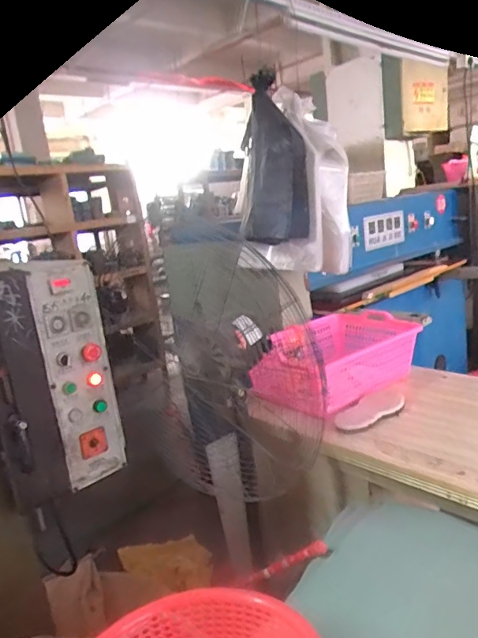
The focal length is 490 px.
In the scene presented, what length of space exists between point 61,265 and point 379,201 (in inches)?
68.55

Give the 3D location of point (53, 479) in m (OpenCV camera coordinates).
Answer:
(-0.401, 0.346, 1.053)

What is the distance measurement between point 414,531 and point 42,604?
79.3 cm

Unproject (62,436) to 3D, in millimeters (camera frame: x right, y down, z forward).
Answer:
(-381, 253, 1054)

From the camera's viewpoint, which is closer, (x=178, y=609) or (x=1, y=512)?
(x=178, y=609)

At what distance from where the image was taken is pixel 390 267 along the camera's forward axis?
2.591 m

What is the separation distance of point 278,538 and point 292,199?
116.9 centimetres

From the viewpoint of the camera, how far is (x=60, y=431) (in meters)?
1.048

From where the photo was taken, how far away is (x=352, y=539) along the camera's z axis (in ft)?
3.068

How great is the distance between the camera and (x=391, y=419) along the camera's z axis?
1.327 meters

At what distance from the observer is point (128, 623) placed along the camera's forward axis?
2.308 ft

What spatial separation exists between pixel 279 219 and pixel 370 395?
2.127 ft

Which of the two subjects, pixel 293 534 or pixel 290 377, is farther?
pixel 293 534

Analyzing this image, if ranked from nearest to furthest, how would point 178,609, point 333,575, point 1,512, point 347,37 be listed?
point 178,609 < point 333,575 < point 1,512 < point 347,37

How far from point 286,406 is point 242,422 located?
27.1 centimetres

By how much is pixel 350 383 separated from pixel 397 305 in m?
1.026

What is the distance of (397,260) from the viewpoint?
261.2 cm

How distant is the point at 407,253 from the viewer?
104.57 inches

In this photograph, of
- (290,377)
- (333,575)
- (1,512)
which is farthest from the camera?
(290,377)

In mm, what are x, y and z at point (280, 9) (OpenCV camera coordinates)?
(144, -1073, 1697)

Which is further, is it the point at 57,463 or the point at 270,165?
the point at 270,165

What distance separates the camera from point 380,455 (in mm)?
1186

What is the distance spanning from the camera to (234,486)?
170.3 cm
